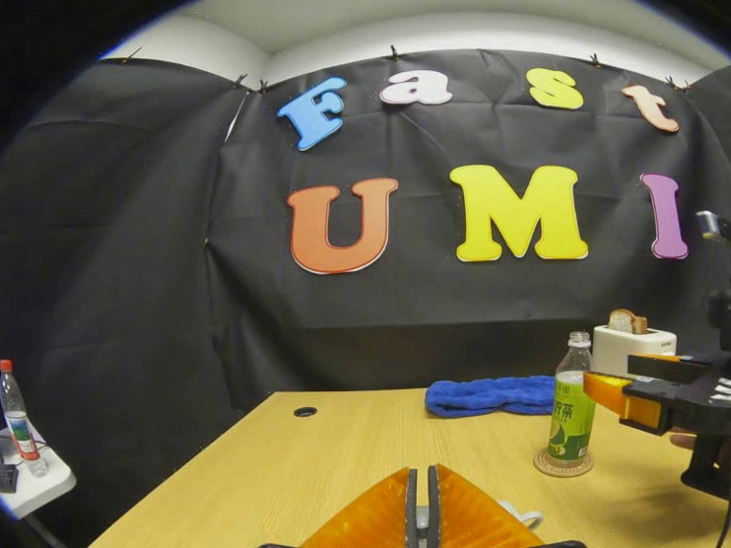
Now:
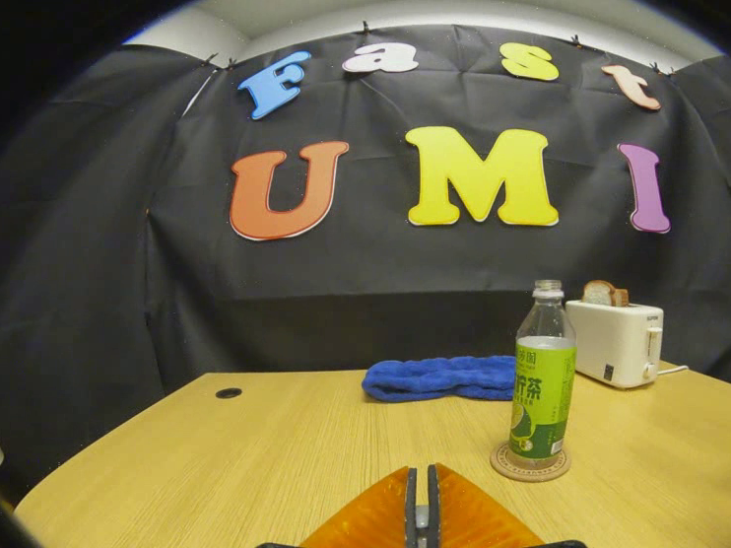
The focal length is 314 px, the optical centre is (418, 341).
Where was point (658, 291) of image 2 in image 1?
[676, 314]
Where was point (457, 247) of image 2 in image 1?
[500, 281]
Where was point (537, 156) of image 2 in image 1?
[568, 192]
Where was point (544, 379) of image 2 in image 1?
[575, 404]
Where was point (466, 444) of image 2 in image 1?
[514, 450]
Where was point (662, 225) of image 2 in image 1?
[680, 251]
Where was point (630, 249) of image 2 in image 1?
[651, 275]
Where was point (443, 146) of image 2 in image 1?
[485, 185]
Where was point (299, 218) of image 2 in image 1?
[358, 253]
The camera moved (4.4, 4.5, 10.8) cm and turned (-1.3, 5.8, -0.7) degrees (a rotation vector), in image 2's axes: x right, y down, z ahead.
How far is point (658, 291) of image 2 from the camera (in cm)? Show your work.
Match in image 1: (676, 314)
Lens distortion: too large to triangulate
Depth by eye ≈ 61.4 cm
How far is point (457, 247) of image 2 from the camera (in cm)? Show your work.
Match in image 1: (500, 281)
Lens distortion: too large to triangulate
Depth by eye ≈ 61.8 cm
